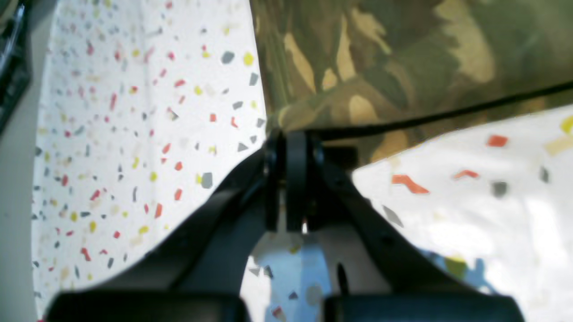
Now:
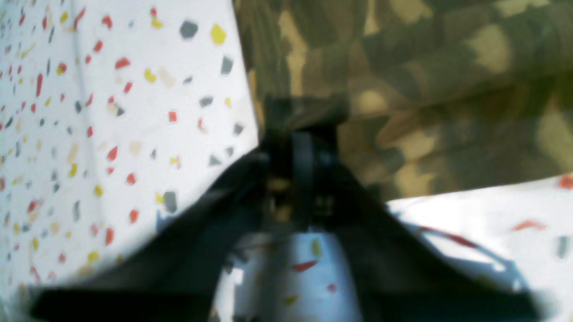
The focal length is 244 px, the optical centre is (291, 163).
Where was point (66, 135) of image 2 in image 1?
[133, 137]
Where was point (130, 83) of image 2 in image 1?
[184, 97]
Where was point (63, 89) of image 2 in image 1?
[134, 104]
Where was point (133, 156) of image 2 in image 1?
[182, 148]
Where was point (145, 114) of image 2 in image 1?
[193, 117]
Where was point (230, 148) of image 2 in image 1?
[254, 137]
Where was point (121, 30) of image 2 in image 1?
[180, 60]
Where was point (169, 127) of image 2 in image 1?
[210, 125]
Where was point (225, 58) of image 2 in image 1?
[253, 73]
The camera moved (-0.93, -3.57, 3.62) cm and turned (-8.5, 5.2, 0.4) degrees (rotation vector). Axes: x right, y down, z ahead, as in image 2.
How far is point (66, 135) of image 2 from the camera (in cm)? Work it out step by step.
Match in image 1: (133, 137)
Lens distortion: small
Corrected for the turn = (133, 137) rotated by (8.5, -5.2, -0.4) degrees = (94, 98)
Parallax in y = 98 − 135 = -37 px
Pixels from centre = 98 − 163 = -65 px
Depth = (focal length × move down − pixels from centre × move ahead) ÷ parallax = (244 × (-3.57) − (-65) × 3.62) ÷ (-37) = (-871.08 − (-235.3)) ÷ (-37) = -635.78 ÷ (-37) = 17.2 cm
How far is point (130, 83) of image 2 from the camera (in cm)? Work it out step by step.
Match in image 1: (184, 97)
Lens distortion: small
Corrected for the turn = (184, 97) rotated by (8.5, -5.2, -0.4) degrees = (149, 53)
Parallax in y = 53 − 83 = -30 px
Pixels from centre = 53 − 163 = -110 px
Depth = (focal length × move down − pixels from centre × move ahead) ÷ parallax = (244 × (-3.57) − (-110) × 3.62) ÷ (-30) = (-871.08 − (-398.2)) ÷ (-30) = -472.88 ÷ (-30) = 15.8 cm
